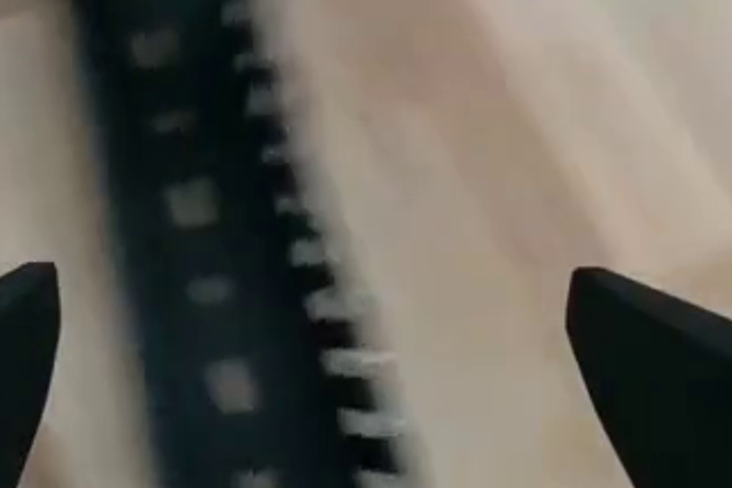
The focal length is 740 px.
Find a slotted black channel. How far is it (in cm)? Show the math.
Location: (269, 423)
Edge pixels: (130, 300), (323, 252)
Size in pixels = sqrt((323 - 130)**2 + (300 - 252)**2) = 199 px
True size ~ 5.3 cm
Depth = focal length * true size / size in pixels = 740 * 5.3 / 199 = 19.7 cm
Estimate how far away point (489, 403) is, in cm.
19.6
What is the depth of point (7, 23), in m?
0.21
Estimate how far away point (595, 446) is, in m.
0.20
